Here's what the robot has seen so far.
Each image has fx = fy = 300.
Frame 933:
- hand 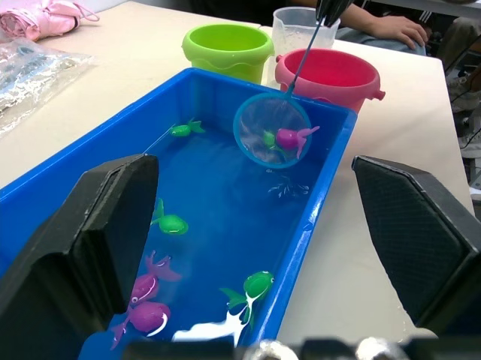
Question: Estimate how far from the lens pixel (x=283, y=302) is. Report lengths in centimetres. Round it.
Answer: 16

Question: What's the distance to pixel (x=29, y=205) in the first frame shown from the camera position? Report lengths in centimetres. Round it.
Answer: 21

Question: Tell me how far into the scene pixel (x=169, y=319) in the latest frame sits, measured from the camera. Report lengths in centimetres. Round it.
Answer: 19

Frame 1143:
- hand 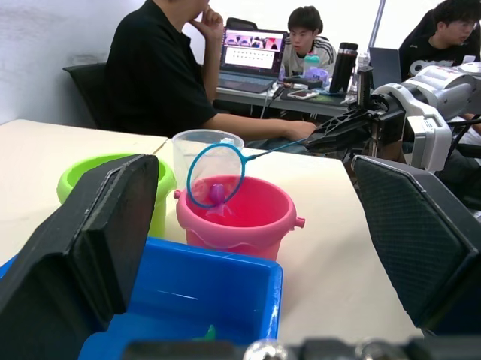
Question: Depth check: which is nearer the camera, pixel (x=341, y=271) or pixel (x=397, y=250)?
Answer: pixel (x=397, y=250)

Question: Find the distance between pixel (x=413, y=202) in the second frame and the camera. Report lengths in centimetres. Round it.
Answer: 7

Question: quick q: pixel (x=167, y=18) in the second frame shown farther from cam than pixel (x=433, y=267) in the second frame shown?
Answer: yes

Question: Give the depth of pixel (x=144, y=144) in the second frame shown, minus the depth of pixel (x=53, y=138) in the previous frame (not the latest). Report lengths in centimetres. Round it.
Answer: 38

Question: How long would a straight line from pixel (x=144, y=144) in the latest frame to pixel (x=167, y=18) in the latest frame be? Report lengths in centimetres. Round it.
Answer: 40

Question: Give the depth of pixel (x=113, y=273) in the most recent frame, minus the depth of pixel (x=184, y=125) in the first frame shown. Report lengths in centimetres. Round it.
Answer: -29

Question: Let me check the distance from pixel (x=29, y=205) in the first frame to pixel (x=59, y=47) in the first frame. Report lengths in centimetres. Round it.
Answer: 51

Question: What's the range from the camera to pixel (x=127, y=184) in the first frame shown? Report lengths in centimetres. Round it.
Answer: 7

